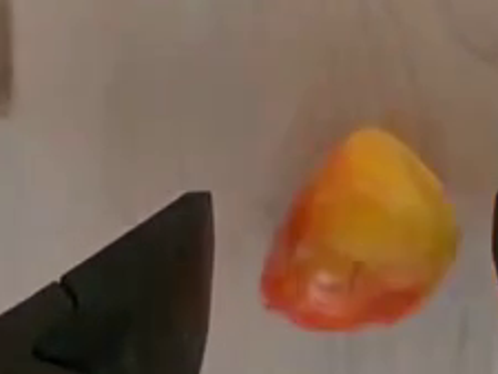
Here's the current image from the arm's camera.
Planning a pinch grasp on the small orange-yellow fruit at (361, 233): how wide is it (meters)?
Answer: approximately 0.025 m
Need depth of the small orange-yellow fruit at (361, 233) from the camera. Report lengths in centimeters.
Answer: approximately 10.5 cm
